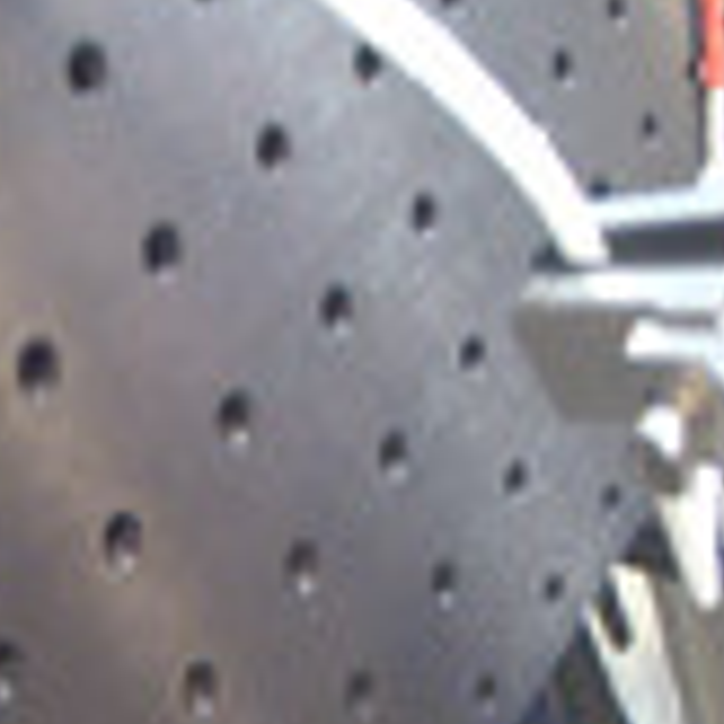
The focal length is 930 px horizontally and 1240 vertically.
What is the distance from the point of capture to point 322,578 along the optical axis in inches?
6.64

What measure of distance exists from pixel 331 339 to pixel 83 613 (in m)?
0.057

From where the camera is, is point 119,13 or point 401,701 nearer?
point 119,13

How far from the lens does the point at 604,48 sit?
21.4 centimetres

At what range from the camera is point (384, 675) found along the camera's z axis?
17.9 cm

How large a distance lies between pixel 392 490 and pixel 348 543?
0.012 meters

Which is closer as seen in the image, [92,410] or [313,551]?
[92,410]

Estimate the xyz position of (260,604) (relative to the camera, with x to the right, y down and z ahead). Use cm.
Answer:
(-1.8, 3.2, 16.1)

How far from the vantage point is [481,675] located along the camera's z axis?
19.6cm

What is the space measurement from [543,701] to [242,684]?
0.797 ft

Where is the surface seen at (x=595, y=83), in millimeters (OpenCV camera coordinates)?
(56, -49, 212)

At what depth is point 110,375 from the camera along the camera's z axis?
0.142 meters

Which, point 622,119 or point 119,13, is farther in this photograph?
point 622,119

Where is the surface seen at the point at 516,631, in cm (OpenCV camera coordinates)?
(3.4, 4.5, 20.2)

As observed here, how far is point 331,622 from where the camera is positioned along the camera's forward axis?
0.559 ft

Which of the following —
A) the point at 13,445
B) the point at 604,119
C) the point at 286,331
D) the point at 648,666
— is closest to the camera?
the point at 13,445

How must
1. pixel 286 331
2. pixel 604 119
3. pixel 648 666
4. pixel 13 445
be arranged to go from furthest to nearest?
pixel 648 666 → pixel 604 119 → pixel 286 331 → pixel 13 445

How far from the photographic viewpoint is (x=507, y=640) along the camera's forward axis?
0.656 feet

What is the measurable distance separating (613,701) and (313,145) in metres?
0.255

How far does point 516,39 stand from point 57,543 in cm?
12.3

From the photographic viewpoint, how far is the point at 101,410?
0.465ft

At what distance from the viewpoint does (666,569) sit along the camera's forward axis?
11.84 inches
